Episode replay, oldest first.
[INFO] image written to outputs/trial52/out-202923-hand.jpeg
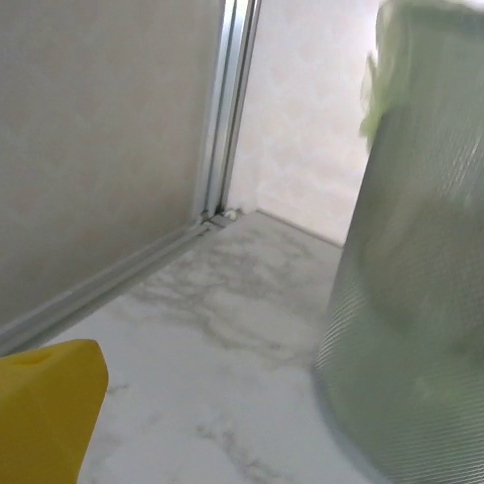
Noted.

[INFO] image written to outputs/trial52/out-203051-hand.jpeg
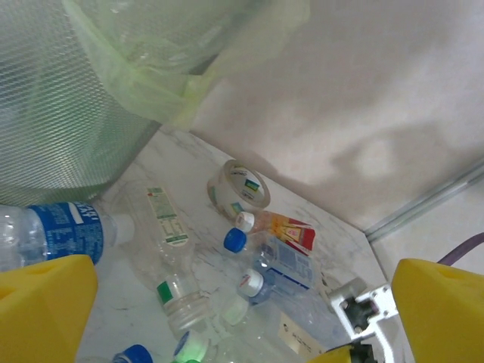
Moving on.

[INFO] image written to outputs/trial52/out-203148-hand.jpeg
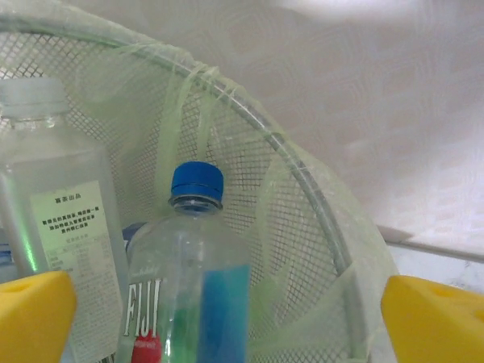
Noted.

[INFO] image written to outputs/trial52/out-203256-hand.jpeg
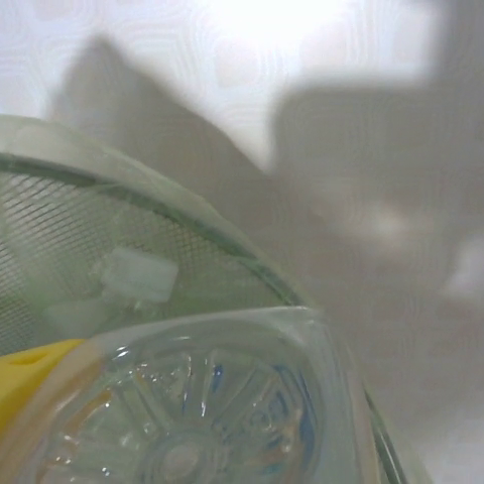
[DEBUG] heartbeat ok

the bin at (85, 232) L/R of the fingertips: Left.
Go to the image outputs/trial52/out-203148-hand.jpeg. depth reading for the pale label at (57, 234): 15.2 centimetres.
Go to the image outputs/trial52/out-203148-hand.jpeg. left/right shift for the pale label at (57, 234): Left 8.3 centimetres.
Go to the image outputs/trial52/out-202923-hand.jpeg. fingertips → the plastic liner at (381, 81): 19.3 centimetres.
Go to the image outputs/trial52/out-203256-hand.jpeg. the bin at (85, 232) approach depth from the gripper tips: 8.4 centimetres.
